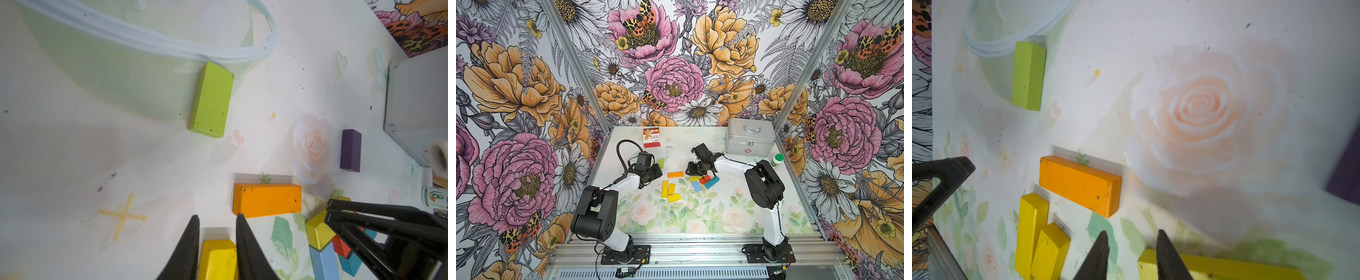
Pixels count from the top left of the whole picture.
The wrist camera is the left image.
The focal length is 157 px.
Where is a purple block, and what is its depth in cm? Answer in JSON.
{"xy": [351, 150], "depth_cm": 24.5}
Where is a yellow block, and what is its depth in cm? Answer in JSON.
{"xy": [218, 257], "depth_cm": 13.6}
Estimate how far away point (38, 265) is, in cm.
9.6
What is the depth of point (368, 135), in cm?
30.2
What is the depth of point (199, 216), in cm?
14.4
